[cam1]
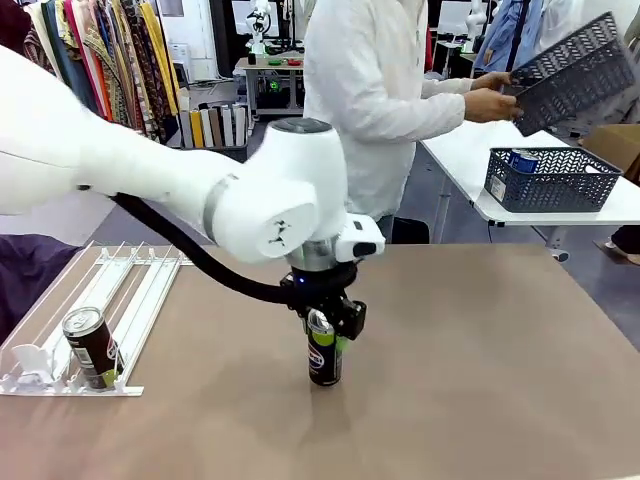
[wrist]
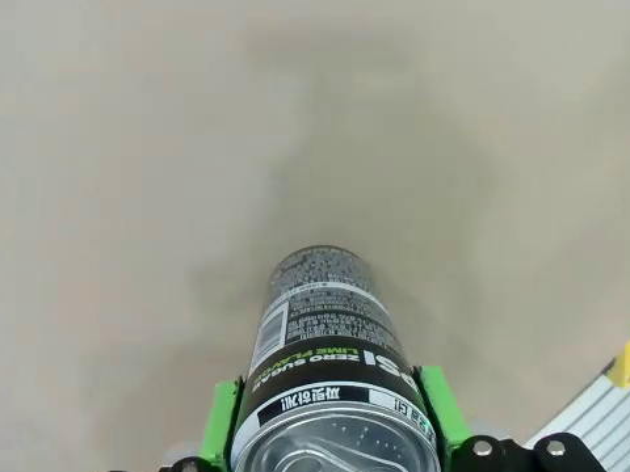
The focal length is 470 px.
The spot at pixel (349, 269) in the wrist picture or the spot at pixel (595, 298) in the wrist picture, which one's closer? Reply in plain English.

Looks like the spot at pixel (349, 269) in the wrist picture.

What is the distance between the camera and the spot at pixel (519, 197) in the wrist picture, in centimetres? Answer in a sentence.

The spot at pixel (519, 197) in the wrist picture sits about 24.3 cm away.

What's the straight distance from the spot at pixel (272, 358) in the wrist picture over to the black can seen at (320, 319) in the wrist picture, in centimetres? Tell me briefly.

~2.2 cm

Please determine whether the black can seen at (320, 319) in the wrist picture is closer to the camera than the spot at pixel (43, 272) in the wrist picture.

Yep

